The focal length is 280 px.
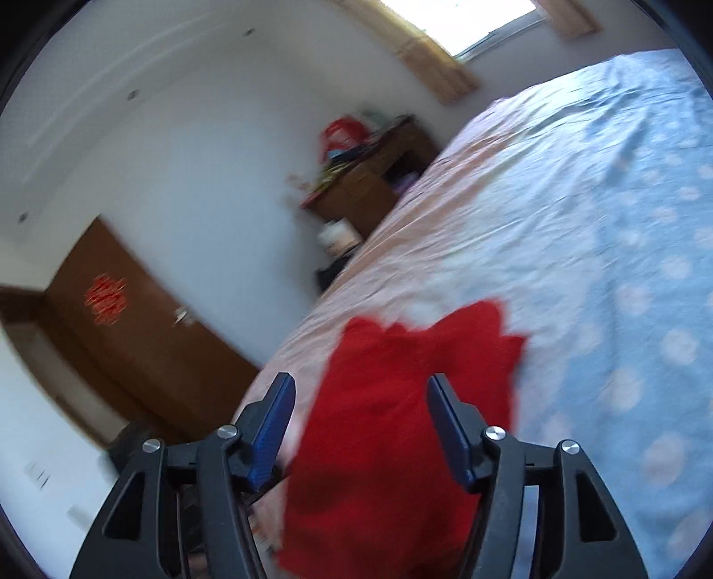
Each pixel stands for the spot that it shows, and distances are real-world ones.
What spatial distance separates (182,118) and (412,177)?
205.1cm

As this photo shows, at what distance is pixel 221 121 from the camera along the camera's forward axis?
5.614 ft

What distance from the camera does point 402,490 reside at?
139mm

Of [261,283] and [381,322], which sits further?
[261,283]

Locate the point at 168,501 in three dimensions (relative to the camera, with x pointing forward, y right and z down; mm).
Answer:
(49, -56, 57)

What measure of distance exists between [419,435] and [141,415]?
2.05 m

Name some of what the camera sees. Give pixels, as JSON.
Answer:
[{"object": "brown door", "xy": [111, 320]}, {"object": "red paper ornament", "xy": [104, 299]}]

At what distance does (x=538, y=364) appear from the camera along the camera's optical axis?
0.15 m

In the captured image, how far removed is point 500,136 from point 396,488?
2.314 feet

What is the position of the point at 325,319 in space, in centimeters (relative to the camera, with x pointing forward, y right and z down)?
(47.8, -5.8, 2.1)

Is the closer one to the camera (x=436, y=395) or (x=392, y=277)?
(x=436, y=395)

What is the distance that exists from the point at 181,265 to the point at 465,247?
6.374 feet

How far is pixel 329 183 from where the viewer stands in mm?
1605

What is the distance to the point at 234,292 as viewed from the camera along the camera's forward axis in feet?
6.03

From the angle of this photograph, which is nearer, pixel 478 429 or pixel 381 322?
pixel 478 429

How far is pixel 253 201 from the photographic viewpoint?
188.3cm

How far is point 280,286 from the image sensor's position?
2.00m

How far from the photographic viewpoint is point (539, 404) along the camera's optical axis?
0.436 feet
